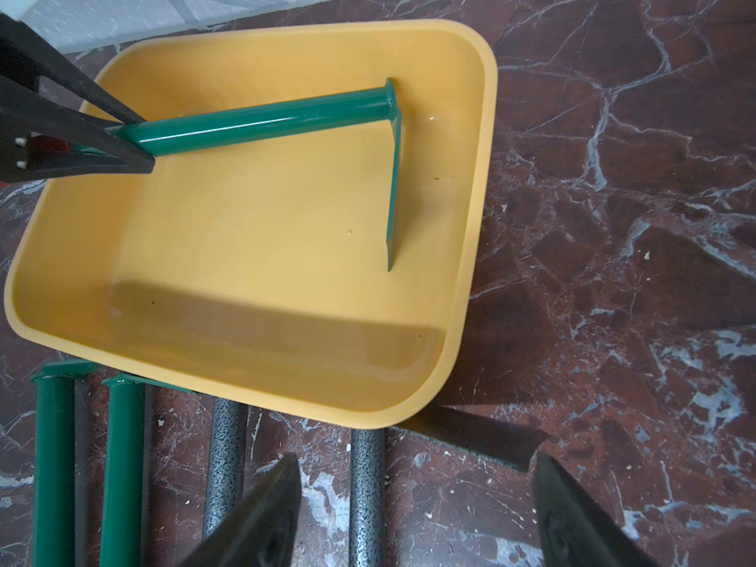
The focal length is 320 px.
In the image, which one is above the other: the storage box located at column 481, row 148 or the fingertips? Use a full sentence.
In the image, the storage box located at column 481, row 148 is above the fingertips.
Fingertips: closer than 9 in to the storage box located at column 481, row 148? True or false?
True
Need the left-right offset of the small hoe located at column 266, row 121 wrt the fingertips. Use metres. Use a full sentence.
Lining my fingers up with the small hoe located at column 266, row 121 takes a sideways move of 0.113 m to the left.
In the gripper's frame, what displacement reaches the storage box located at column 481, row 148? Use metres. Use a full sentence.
The fingertips will meet the storage box located at column 481, row 148 after a gripper-frame move of 0.038 m to the right, 0.071 m up and 0.138 m forward.
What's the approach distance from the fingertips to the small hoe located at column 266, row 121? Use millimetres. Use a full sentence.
The approach depth from the fingertips to the small hoe located at column 266, row 121 is about 202 mm.
